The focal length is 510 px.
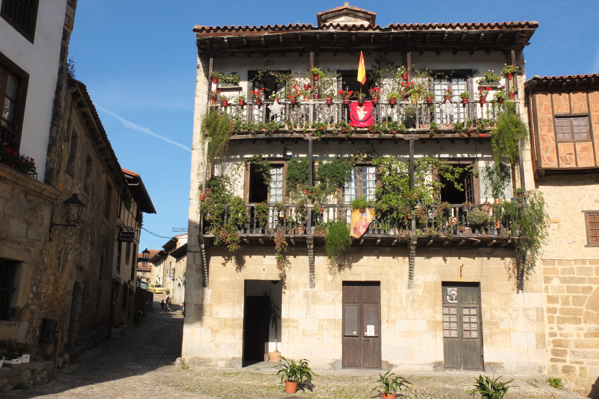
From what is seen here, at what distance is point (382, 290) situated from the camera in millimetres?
14242

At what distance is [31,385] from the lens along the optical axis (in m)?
10.3

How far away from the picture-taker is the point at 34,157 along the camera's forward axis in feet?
38.0

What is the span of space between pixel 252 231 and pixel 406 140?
527cm

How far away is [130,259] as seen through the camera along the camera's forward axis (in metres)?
27.5

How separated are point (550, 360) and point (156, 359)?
11.3 m

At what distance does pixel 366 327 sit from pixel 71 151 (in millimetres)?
9855

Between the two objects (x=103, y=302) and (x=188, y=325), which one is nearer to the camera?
(x=188, y=325)

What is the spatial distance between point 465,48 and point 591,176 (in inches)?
209

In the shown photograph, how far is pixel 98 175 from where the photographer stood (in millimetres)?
18453

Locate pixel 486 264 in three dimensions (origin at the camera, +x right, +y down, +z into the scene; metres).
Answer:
(5.26, 1.83, 14.31)

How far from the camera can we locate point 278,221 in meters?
14.5

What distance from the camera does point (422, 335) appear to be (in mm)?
13891

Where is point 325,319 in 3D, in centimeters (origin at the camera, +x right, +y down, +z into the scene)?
(71, 335, 1413)

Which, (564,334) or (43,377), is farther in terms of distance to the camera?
(564,334)

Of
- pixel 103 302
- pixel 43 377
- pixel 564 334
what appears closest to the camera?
pixel 43 377

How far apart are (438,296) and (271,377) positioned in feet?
16.7

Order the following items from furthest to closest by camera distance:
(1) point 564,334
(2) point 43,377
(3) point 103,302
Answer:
(3) point 103,302 → (1) point 564,334 → (2) point 43,377

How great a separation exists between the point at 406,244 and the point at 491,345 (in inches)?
137

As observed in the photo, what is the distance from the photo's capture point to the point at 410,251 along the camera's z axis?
558 inches

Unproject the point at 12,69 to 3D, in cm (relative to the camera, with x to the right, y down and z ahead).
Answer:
(-617, -279, 1090)

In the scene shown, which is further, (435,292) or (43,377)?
(435,292)

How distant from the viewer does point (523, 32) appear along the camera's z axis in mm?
14984
